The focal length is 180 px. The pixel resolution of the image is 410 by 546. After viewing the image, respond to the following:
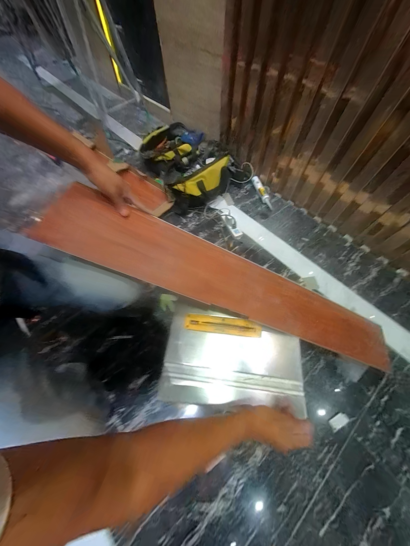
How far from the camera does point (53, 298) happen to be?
413 mm

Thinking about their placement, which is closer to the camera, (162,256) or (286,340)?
(162,256)

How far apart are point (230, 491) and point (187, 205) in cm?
129.7

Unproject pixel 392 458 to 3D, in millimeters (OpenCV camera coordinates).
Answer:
(636, 631, 594)

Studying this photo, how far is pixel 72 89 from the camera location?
5.908ft

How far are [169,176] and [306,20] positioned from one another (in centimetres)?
83.6

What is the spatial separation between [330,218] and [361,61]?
2.100 ft

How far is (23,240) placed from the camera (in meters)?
0.427

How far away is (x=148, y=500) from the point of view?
22.8 centimetres

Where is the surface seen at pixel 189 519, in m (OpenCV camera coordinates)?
(-0.048, 0.779, 0.552)

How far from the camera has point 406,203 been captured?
80.9 centimetres

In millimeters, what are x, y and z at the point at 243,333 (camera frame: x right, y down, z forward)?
(119, 188, 544)

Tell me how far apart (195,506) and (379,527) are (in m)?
0.555

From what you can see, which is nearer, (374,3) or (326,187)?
(374,3)

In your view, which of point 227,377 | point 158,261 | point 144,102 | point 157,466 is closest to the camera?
point 157,466

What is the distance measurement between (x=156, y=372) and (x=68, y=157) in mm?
777

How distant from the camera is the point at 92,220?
412mm

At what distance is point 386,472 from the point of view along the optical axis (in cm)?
57.9

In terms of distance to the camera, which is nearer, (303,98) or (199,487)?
(199,487)

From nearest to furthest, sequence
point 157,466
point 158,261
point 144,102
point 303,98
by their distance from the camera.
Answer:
point 157,466 → point 158,261 → point 303,98 → point 144,102

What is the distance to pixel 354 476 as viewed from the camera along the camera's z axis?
0.583 metres

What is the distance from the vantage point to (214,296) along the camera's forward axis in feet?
1.522

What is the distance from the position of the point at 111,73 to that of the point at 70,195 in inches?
81.80
